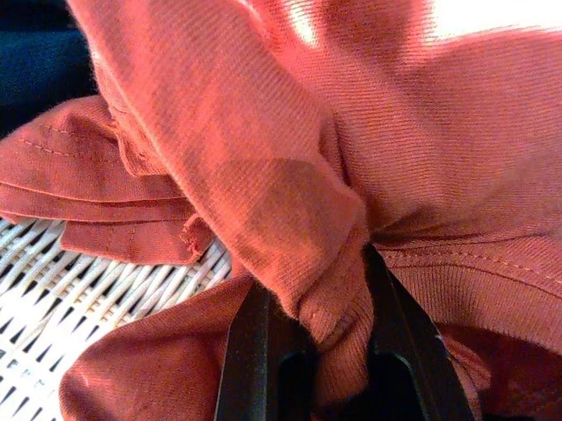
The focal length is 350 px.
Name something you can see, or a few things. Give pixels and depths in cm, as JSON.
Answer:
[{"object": "coral red garment", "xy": [264, 175], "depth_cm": 7.1}]

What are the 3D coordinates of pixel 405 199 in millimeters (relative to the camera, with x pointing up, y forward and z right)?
(4, 90, 33)

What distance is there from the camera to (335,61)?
8.4 centimetres

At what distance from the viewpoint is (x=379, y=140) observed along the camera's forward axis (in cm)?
8.6

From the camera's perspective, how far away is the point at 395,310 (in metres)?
0.077

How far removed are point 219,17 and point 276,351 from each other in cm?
6.8

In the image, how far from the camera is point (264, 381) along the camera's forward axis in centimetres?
6.4

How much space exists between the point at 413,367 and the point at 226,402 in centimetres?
3.6

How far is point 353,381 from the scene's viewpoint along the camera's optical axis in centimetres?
7.4

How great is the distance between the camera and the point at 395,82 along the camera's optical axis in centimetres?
8.4

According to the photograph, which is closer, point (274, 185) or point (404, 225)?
point (274, 185)

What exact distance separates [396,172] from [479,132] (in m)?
0.022

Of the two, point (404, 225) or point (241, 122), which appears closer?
point (241, 122)

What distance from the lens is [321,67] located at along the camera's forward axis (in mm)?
84

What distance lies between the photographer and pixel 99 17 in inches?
2.59

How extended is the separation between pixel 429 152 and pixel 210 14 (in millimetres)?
60

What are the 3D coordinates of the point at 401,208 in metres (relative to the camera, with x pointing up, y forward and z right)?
(0.002, 0.092, 0.033)
